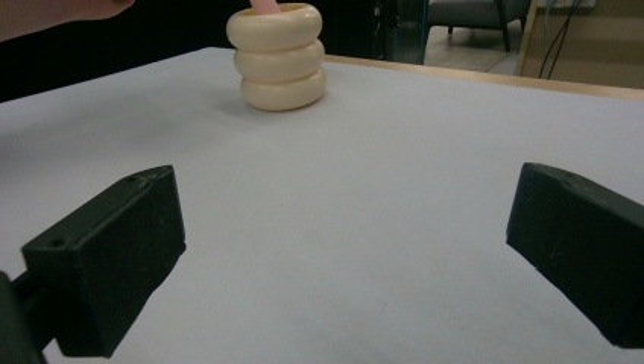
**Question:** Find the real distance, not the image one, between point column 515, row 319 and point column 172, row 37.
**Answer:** about 95.0 cm

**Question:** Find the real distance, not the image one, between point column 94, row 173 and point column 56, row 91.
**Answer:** about 34.1 cm

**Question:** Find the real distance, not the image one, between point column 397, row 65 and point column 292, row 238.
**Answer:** about 42.4 cm

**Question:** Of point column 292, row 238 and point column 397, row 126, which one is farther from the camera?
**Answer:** point column 397, row 126

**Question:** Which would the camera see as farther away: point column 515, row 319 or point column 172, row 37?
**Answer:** point column 172, row 37

